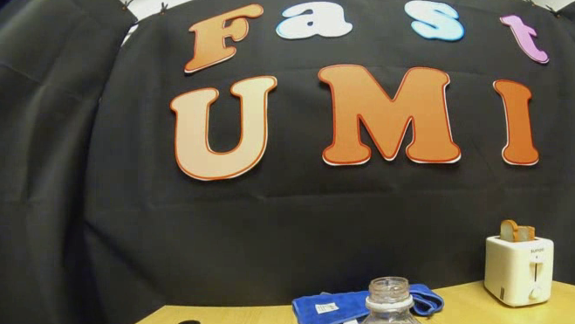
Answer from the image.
I'm wondering how far pixel (374,206) is from pixel (247,128). Report lengths in centimeters. Leave out the unit. 39.7
Give the depth of pixel (178,63) relative to the camera. Report lengths in centimeters. Leave out the unit. 89.1
If I'm looking through this camera, how far away is pixel (344,72) (centimeters)? Leave out the unit. 73.4
how far pixel (344,72) from pixel (500,64)
Report lengths in centimeters. Leave out the unit. 52.3
Give the depth of pixel (374,206) relative to the camera. Report lengths in centimeters. Leave out the unit. 63.8
